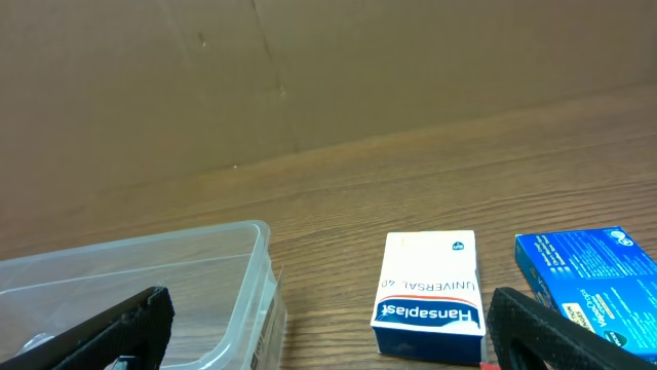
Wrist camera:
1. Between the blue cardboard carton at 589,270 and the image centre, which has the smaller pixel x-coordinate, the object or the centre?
the centre
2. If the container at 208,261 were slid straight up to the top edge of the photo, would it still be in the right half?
no
